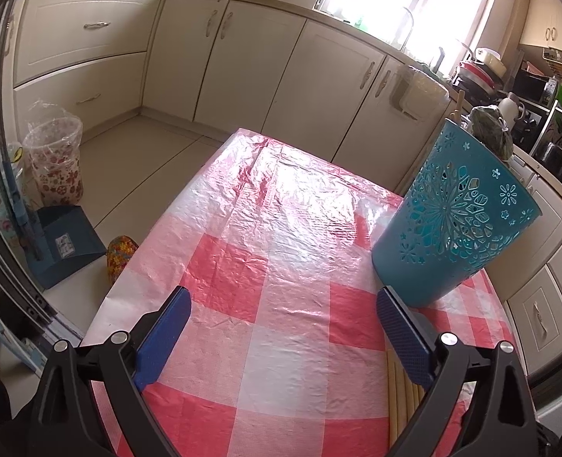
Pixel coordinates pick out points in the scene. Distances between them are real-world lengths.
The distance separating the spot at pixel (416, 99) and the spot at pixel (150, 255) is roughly one thousand three millimetres.
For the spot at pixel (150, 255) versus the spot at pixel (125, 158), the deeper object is the spot at pixel (125, 158).
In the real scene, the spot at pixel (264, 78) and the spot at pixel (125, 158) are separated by seven hundred five millimetres, point to point.
